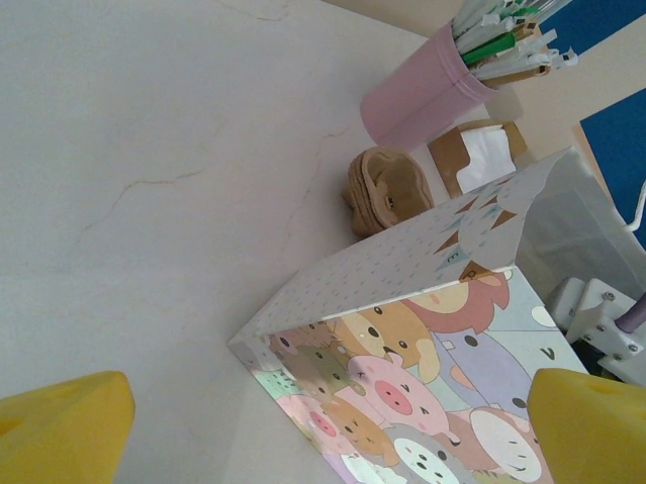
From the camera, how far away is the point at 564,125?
738mm

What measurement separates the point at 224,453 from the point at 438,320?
22.9cm

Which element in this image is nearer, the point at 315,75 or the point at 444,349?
the point at 444,349

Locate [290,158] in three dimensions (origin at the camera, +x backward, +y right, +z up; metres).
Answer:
(-0.451, -0.037, 0.095)

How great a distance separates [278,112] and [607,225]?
0.351 m

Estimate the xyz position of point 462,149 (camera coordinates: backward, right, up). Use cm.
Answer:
(-58.4, 20.6, 13.7)

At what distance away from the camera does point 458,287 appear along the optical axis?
0.158 meters

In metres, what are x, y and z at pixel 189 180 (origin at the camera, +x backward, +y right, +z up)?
(-0.369, -0.124, 0.057)

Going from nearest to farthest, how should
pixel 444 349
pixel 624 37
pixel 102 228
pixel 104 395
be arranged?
pixel 104 395, pixel 444 349, pixel 102 228, pixel 624 37

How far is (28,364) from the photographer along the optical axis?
0.850 feet

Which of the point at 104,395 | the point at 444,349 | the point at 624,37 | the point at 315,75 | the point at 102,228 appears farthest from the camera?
the point at 624,37

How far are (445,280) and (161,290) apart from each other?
0.799 ft

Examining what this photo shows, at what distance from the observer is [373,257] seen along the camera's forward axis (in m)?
0.255

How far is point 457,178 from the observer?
59.9 centimetres

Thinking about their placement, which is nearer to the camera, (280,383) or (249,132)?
(280,383)

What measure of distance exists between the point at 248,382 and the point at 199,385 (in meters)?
0.042

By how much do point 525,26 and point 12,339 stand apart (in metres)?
0.495

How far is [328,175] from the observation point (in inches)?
18.76

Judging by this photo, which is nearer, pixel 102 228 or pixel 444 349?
pixel 444 349

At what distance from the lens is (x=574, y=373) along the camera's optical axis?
0.086 meters

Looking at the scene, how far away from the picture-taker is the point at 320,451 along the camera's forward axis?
35.1 centimetres

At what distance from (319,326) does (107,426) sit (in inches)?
6.17

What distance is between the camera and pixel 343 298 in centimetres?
23.1
